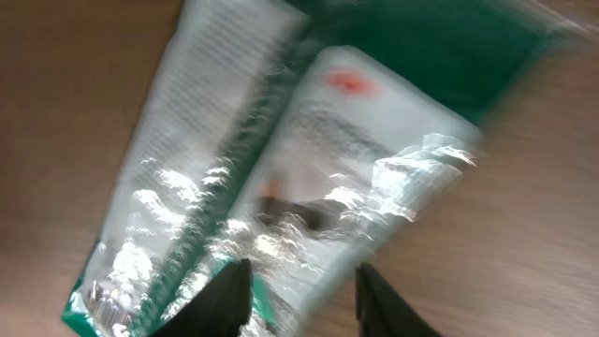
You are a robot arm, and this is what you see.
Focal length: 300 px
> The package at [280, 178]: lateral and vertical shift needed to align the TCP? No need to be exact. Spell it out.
left: nine millimetres, then up: two millimetres
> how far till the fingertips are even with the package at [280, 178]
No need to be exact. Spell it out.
sixty-six millimetres
